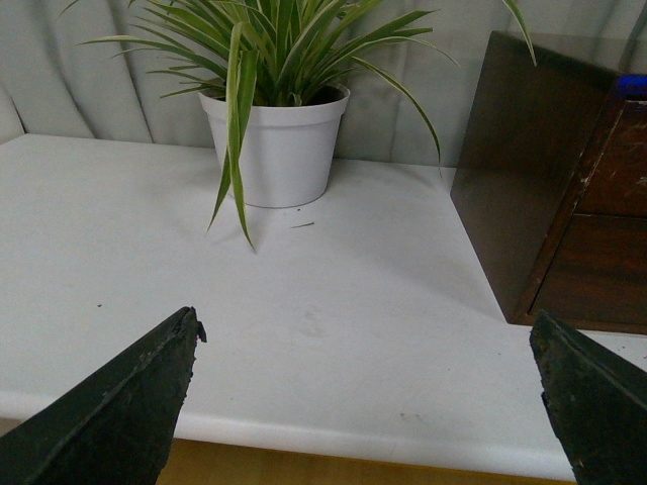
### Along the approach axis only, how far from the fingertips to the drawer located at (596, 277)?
18.3cm.

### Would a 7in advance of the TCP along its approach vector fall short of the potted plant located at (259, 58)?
Yes.

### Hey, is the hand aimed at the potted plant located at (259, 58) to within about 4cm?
No.

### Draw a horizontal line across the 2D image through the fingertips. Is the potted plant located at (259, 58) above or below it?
Above.

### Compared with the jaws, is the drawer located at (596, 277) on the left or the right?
Right.

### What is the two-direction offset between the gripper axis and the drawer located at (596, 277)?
Right: 20.7cm, then down: 11.1cm.

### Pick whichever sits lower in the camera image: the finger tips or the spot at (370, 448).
The spot at (370, 448).

